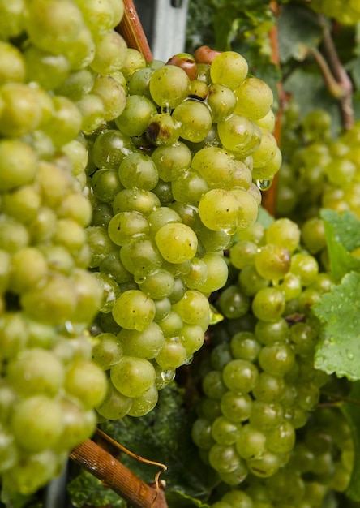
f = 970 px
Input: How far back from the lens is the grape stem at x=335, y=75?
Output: 54 centimetres
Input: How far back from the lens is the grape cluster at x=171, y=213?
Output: 30 centimetres
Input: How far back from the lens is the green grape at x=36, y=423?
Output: 24 centimetres
